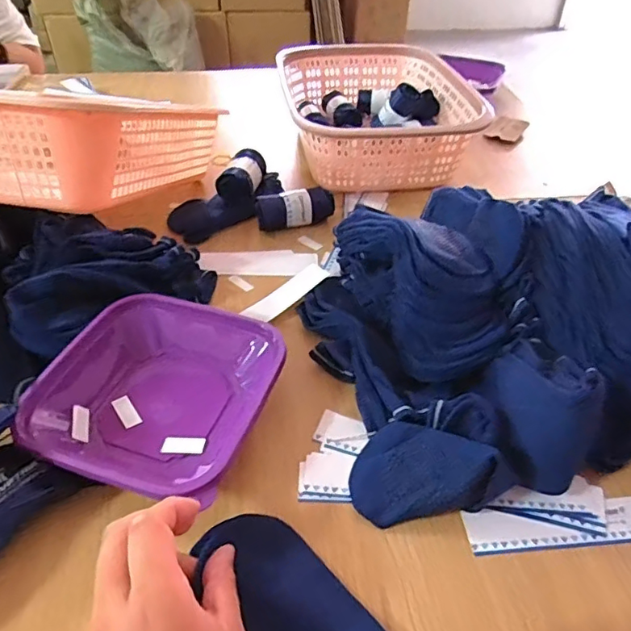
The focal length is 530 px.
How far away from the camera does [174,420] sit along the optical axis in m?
0.460

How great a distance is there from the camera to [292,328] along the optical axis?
0.537 metres

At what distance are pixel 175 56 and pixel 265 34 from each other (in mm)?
530

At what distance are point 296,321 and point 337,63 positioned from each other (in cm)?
56.6

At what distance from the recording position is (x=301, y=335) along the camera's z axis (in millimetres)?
531

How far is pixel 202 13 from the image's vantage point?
248.0cm

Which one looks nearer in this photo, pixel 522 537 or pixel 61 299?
pixel 522 537

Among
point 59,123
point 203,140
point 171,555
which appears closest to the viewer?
point 171,555

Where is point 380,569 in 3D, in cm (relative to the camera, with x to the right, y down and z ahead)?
(4.6, 17.8, 36.8)

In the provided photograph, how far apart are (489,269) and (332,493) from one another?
0.780 ft

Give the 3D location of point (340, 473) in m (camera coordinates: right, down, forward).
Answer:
(0.020, 0.127, 0.423)

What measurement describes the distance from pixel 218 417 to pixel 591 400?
11.56 inches

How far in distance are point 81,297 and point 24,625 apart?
11.08 inches

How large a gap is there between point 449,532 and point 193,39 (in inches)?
101.35

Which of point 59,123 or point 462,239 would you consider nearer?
point 59,123

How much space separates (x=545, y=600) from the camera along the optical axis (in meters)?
0.355

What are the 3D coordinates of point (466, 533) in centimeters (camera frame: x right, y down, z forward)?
(11.2, 16.1, 38.9)

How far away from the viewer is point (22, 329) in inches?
18.81

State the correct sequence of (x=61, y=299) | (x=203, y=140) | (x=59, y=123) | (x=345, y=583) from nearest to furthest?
(x=345, y=583) < (x=59, y=123) < (x=61, y=299) < (x=203, y=140)

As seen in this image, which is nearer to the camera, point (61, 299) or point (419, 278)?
point (419, 278)

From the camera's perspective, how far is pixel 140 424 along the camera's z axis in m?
0.458

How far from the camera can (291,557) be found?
366mm

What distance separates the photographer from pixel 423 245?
1.540ft
